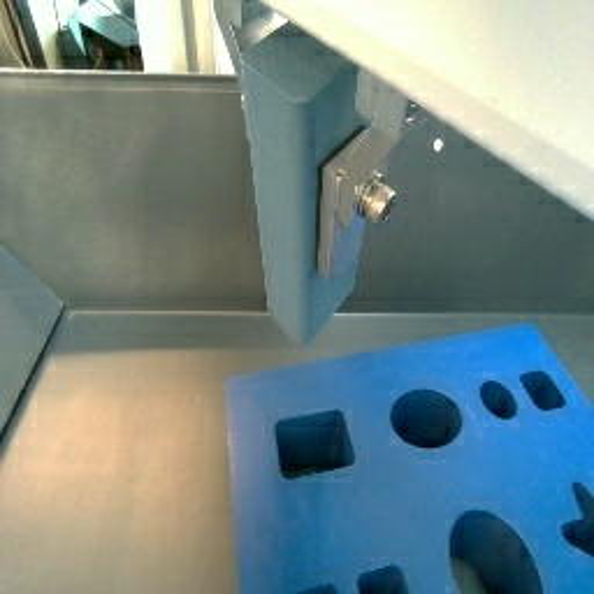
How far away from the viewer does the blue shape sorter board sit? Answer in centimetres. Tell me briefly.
From the viewpoint of this photo, the blue shape sorter board is 20.3 centimetres away.
